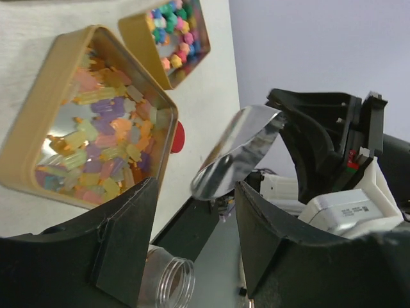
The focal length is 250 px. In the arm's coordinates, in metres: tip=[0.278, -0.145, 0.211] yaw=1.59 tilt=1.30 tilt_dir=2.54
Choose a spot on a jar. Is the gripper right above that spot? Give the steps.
Jar: pixel (170, 283)
Spot straight below the gripper: (10, 174)
Gap right in the picture ≈ 0.095 m
Gap up in the picture ≈ -0.117 m
Picture right, in the arm's axes = (cos(yaw), sin(yaw)) = (cos(1.59), sin(1.59)) = (-0.019, 1.000)
Picture up, in the arm's axes = (-sin(yaw), cos(yaw)) = (-1.000, -0.019)
Move = gap right × picture right + gap up × picture up = 0.095 × (-0.019, 1.000) + (-0.117) × (-1.000, -0.019) = (0.115, 0.097) m
Goal = tip + move = (0.278, -0.145) + (0.115, 0.097) = (0.393, -0.048) m
Length of the move = √(0.115² + 0.097²) = 0.150 m
Lined up (within 0.02 m)? 0.150 ≥ 0.02, so no
